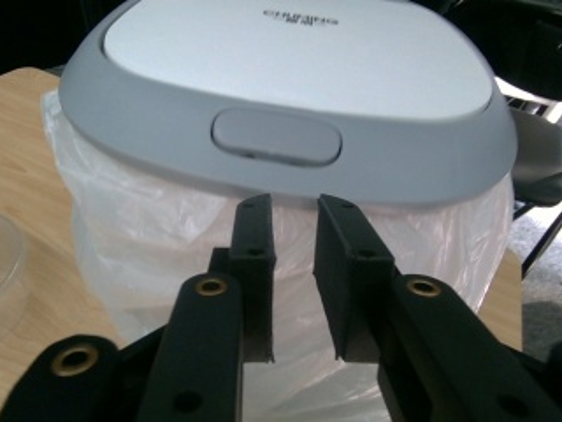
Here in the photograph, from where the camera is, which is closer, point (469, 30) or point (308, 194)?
point (308, 194)

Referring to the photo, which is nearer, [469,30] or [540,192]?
[469,30]

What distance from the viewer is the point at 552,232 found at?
927 millimetres

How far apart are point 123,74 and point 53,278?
0.944 ft

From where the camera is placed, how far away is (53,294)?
0.34 m

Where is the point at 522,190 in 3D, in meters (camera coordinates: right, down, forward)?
(0.526, -0.044, 0.868)

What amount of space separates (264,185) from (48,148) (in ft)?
1.58

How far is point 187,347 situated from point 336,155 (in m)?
0.07

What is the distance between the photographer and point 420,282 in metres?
0.07

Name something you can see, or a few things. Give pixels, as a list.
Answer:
- white bag liner [148,238]
- lid button [276,138]

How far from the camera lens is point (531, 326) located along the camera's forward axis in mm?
1153

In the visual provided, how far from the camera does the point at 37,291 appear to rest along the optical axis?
1.097 feet

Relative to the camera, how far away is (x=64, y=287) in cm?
34.1

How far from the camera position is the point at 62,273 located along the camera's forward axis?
1.150ft

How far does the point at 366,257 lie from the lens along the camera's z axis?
2.99 inches

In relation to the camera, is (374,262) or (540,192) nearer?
(374,262)

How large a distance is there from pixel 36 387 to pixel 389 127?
0.11 meters

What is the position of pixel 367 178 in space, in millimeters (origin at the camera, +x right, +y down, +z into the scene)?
(24, -9, 107)
